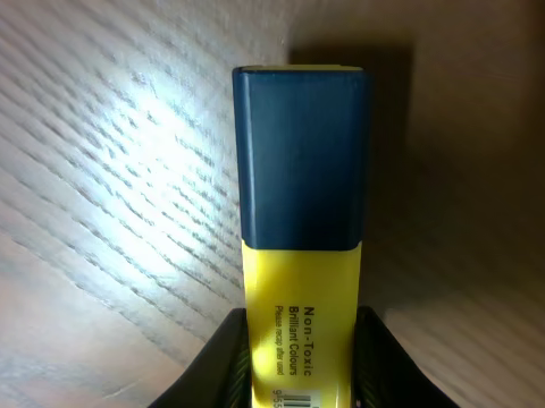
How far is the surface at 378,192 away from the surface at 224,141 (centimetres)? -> approximately 4.0 cm
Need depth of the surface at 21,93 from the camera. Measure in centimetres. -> approximately 9.2 cm
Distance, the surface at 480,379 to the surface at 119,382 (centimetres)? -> approximately 12.0 cm
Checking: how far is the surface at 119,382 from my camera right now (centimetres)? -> approximately 13.2 cm
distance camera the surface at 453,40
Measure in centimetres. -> approximately 7.4 cm
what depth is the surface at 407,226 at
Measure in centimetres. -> approximately 9.2 cm
